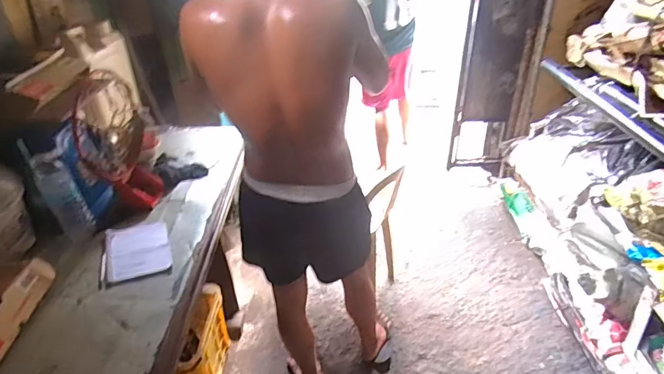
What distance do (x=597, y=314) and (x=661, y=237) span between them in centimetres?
38.6

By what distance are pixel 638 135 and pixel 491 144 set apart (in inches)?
49.49

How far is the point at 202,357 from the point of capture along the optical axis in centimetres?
151.0

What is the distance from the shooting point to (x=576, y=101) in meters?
2.13

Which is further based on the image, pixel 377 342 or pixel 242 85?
pixel 377 342

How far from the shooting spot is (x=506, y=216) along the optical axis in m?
2.39

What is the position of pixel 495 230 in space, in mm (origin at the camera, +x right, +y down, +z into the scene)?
(845, 224, 2317)

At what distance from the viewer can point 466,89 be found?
98.97 inches

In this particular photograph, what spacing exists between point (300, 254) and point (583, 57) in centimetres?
136.8

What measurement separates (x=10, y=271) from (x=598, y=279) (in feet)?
5.65

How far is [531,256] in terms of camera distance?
215.2 centimetres

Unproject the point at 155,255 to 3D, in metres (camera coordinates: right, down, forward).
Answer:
(-0.456, 0.179, 1.164)

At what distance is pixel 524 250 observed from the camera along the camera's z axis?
2.19 metres

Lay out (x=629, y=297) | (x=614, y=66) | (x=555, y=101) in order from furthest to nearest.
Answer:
1. (x=555, y=101)
2. (x=614, y=66)
3. (x=629, y=297)

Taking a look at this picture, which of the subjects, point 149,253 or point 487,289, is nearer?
point 149,253

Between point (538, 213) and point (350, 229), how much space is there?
1263mm

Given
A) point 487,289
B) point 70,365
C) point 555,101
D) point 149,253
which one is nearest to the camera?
point 70,365

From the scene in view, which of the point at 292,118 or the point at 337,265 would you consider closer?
the point at 292,118

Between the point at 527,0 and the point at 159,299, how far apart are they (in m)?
2.13

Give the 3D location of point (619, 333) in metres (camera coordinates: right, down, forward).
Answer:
(0.939, 0.480, 1.468)

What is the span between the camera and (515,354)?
171.9 cm

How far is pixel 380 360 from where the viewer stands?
1.71 meters

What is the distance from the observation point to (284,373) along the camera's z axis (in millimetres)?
1678
